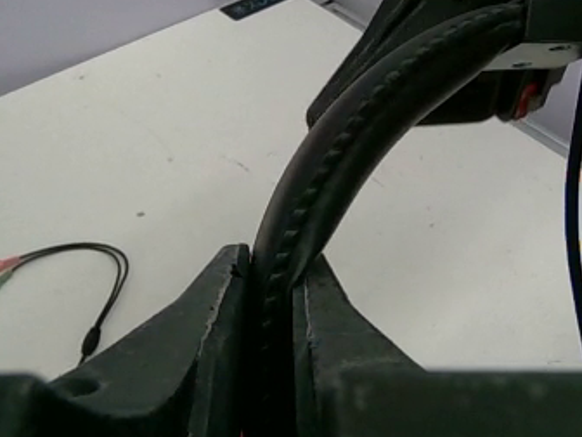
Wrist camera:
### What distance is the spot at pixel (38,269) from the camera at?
About 56.1 cm

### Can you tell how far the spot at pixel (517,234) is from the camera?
About 64.6 cm

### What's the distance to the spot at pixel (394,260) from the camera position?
About 60.8 cm

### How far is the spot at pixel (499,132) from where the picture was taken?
About 74.4 cm

